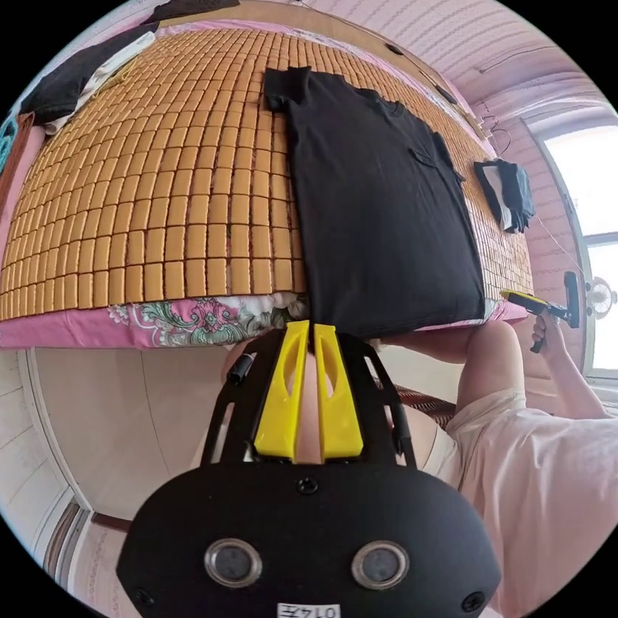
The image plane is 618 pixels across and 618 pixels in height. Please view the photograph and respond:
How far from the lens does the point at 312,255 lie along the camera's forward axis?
0.254m

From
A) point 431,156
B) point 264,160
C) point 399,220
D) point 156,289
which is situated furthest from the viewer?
point 431,156

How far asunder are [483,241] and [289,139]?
1.947ft

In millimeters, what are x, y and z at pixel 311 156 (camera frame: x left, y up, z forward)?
(-2, 228, 264)

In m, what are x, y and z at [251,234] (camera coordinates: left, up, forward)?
(0.068, 0.088, 0.232)

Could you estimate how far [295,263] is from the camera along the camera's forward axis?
0.250 m

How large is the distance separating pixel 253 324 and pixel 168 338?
10.9 centimetres

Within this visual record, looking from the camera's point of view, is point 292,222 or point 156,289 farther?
point 292,222

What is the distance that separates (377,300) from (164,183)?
1.080 feet

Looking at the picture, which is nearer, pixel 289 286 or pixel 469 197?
pixel 289 286

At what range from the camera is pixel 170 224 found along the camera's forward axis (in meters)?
0.197

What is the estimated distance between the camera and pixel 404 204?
32.7 centimetres

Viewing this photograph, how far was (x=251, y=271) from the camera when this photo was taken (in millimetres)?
230

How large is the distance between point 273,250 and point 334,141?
228 mm

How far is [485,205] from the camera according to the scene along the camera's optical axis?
0.520 metres

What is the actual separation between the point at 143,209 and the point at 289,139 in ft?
0.742

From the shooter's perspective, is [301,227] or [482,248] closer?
[301,227]

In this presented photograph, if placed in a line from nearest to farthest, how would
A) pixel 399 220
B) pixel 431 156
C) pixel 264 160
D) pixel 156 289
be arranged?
pixel 156 289, pixel 264 160, pixel 399 220, pixel 431 156

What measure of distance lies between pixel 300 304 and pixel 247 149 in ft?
0.753

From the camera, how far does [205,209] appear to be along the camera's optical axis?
0.213 m

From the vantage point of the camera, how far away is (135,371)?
559mm

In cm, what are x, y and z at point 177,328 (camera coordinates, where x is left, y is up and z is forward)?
(15.4, -2.1, 21.4)

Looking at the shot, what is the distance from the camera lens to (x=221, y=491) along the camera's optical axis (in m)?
0.040
